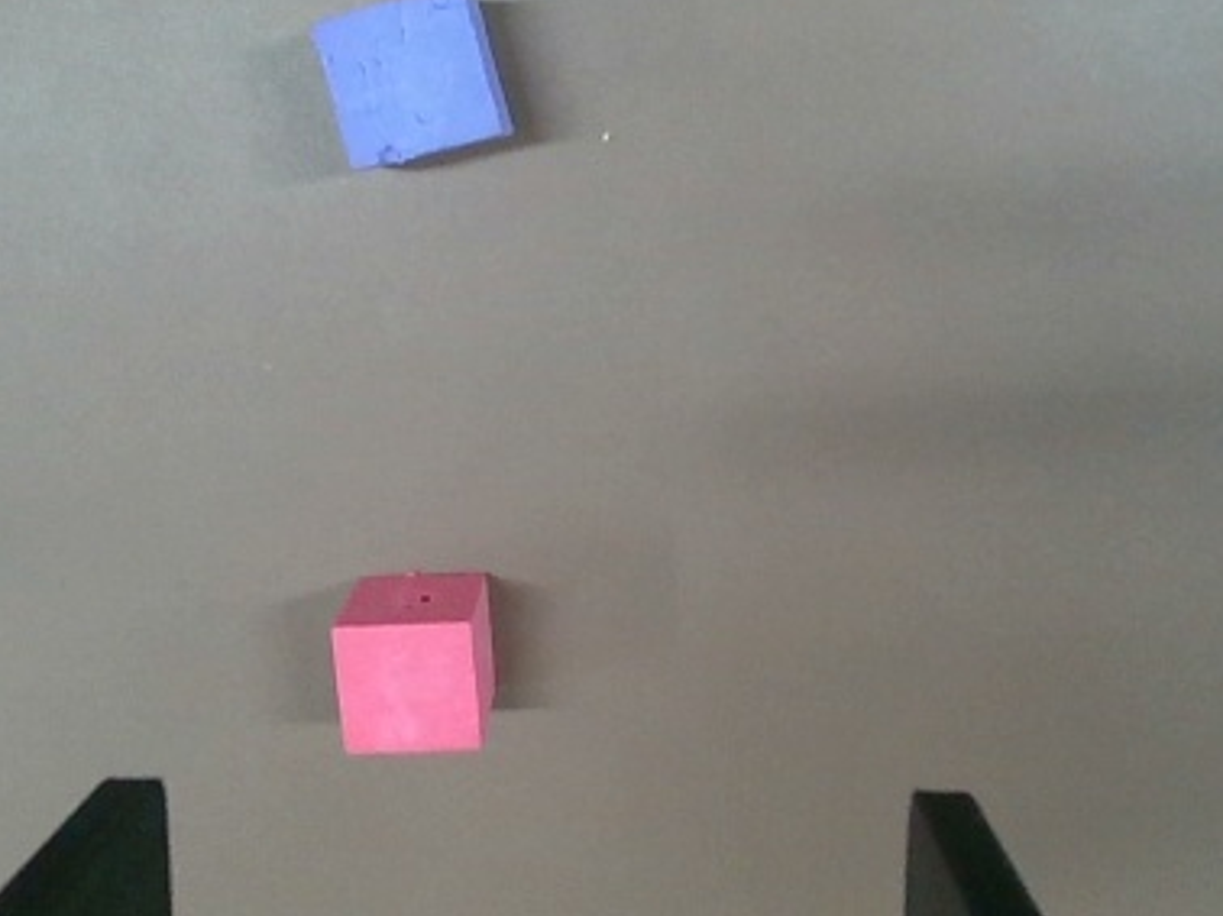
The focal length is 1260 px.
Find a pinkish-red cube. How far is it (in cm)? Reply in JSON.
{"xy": [418, 629], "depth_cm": 53.0}
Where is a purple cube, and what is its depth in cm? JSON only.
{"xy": [409, 63], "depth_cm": 48.5}
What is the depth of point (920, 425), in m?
0.574
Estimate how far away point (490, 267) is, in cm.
55.8
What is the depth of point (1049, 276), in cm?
56.0
